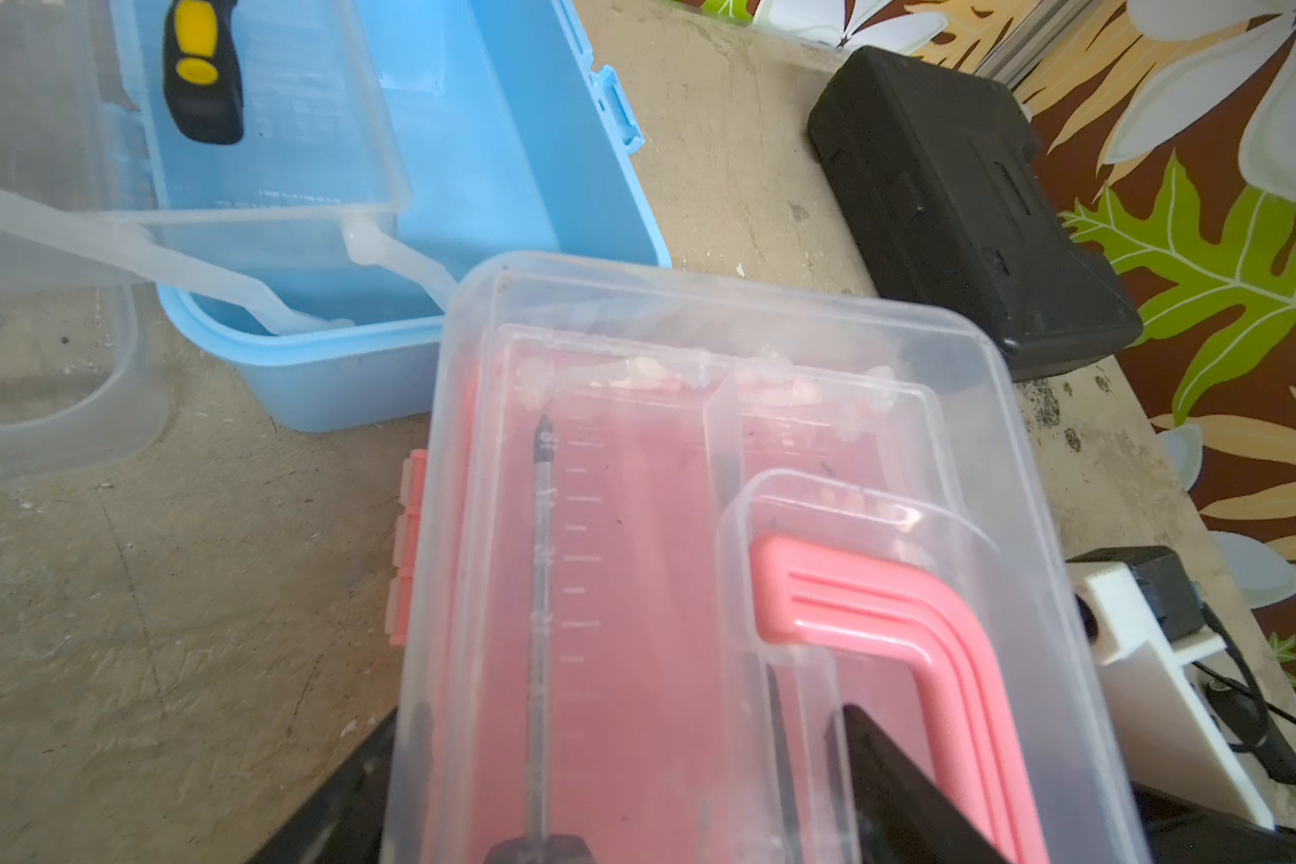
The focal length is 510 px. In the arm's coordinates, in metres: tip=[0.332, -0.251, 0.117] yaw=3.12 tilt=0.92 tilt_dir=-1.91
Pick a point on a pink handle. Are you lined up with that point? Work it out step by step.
Pink handle: pixel (841, 600)
Where the gripper would land, going straight down: (518, 706)
Error right in the picture ≈ 0.043 m
Error up in the picture ≈ 0.024 m
Picture right, in the arm's axes = (cos(yaw), sin(yaw)) = (cos(3.12), sin(3.12)) = (-1.000, 0.022)
Picture up, in the arm's axes = (-sin(yaw), cos(yaw)) = (-0.022, -1.000)
Move = error right · picture right + error up · picture up = 0.043 · (-1.000, 0.022) + 0.024 · (-0.022, -1.000) = (-0.044, -0.023) m
Target = tip + move = (0.332, -0.251) + (-0.044, -0.023) = (0.288, -0.274) m
Distance to move = √((-0.044)² + (-0.023)²) = 0.050 m
Lined up (within 0.02 m)? 0.050 ≥ 0.02, so no
